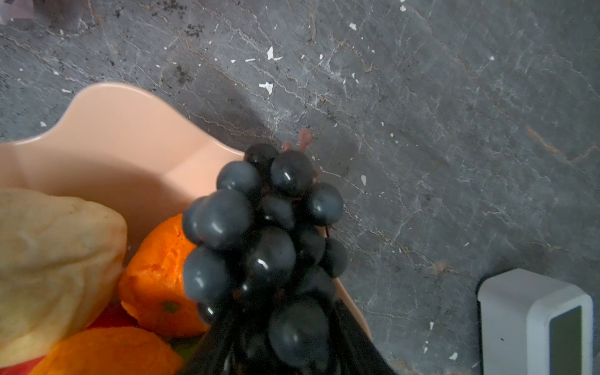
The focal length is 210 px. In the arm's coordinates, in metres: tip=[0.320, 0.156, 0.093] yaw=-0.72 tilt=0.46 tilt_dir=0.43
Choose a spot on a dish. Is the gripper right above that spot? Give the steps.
Dish: pixel (113, 137)
Spot straight below the gripper: (264, 247)
Offset right in the picture ~ -0.082 m
Offset up in the picture ~ 0.073 m
Picture right, in the arm's axes = (cos(yaw), sin(yaw)) = (cos(-0.72), sin(-0.72)) = (0.752, -0.659)
Picture up, in the arm's axes = (-sin(yaw), cos(yaw)) = (0.659, 0.752)
Move = offset right * picture right + offset up * picture up = -0.082 * (0.752, -0.659) + 0.073 * (0.659, 0.752) = (-0.014, 0.109) m
Goal = tip + move = (0.320, 0.156) + (-0.014, 0.109) = (0.306, 0.265) m
Length of the move = sqrt((-0.014)**2 + 0.109**2) = 0.110 m
Lined up (within 0.02 m)? 0.110 >= 0.02, so no
